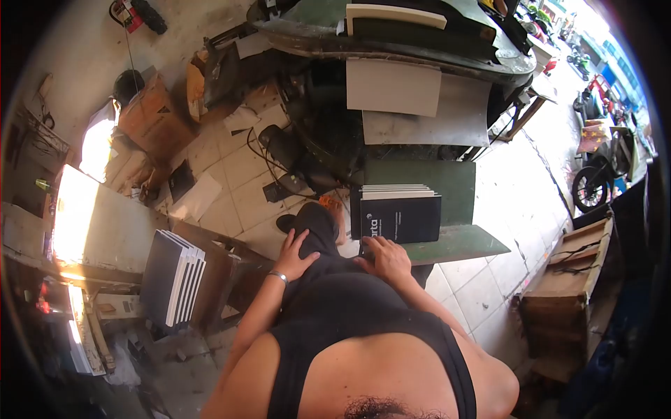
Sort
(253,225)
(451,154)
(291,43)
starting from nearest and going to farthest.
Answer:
1. (291,43)
2. (451,154)
3. (253,225)

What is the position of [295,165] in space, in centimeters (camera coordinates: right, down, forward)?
(-19.5, -25.4, 119.9)

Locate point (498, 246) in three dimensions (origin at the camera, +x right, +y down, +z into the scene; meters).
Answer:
(0.520, 0.114, 0.508)

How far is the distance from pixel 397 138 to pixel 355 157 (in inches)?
13.81

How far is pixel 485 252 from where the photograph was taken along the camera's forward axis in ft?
1.656

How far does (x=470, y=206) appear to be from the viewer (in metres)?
0.688

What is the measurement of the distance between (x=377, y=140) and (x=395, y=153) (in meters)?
0.345

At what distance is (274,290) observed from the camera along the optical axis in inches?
18.33

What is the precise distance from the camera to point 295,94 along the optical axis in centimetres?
75.4

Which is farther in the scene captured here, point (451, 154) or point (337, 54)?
point (451, 154)

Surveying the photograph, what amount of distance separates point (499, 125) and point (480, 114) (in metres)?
0.922

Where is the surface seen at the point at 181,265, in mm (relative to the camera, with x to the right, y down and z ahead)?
(-386, 146, 453)

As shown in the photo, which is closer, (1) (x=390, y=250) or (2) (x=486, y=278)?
(1) (x=390, y=250)

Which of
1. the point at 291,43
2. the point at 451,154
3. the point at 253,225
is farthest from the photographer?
the point at 253,225

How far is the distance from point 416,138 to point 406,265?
1.200ft

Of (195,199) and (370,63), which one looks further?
(195,199)

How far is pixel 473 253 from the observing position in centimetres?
51.3

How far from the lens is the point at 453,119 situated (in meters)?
0.554

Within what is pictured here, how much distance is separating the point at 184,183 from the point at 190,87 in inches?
25.22

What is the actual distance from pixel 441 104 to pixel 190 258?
860 mm

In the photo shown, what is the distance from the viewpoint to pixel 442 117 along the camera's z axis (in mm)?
561

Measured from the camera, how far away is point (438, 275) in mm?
993

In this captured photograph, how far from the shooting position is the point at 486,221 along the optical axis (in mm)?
1003
